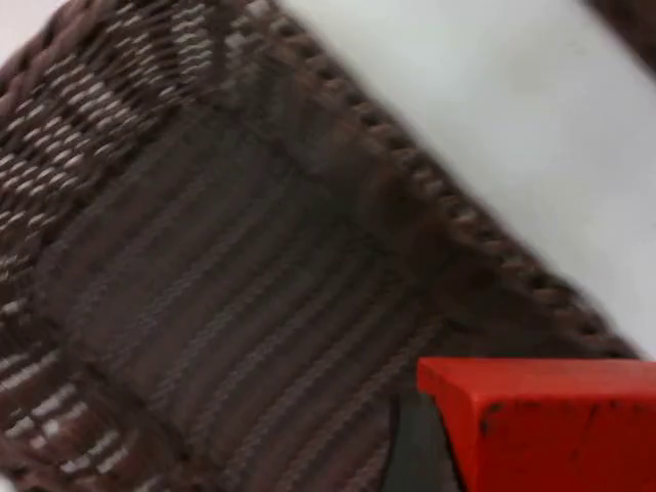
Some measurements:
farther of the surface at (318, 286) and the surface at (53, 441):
The surface at (318, 286)
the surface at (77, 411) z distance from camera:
25.0 centimeters
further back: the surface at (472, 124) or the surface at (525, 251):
The surface at (472, 124)
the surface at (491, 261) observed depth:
22.5 centimeters
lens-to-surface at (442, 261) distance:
24.8 centimeters
